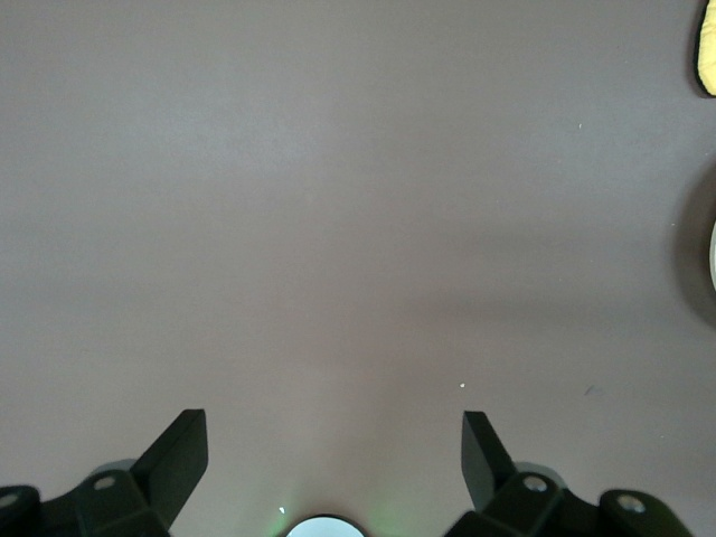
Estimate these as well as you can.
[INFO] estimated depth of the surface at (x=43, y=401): 0.687 metres.
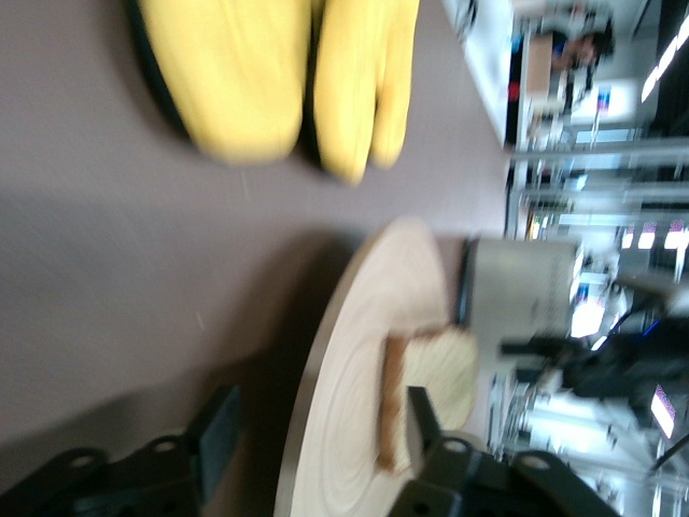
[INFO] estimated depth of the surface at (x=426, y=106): 0.468 metres.
